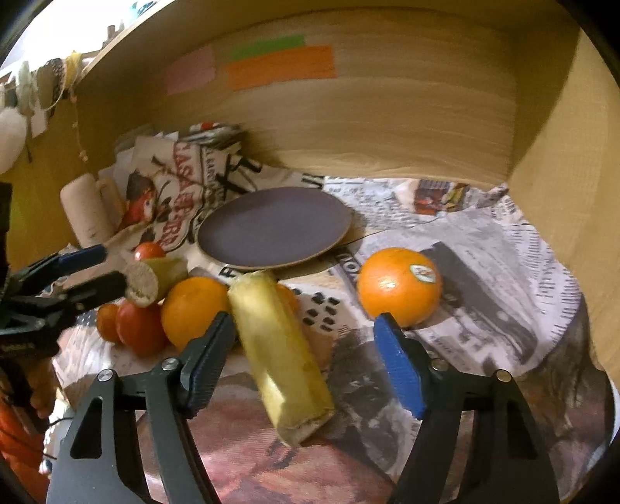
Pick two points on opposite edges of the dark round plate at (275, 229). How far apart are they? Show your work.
Actual size ≈ 19.2 cm
Edge pixels: (196, 244), (351, 213)
Size in pixels = √((351 - 196)² + (244 - 213)²) = 158 px
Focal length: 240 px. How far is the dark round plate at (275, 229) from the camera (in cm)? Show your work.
Depth = focal length × actual size / size in pixels = 240 × 19.2 / 158 = 29.2 cm
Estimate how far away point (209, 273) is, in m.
0.252
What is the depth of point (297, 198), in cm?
35.1
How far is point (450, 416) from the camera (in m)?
0.047
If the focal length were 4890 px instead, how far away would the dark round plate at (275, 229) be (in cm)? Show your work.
Depth = focal length × actual size / size in pixels = 4890 × 19.2 / 158 = 594.2 cm
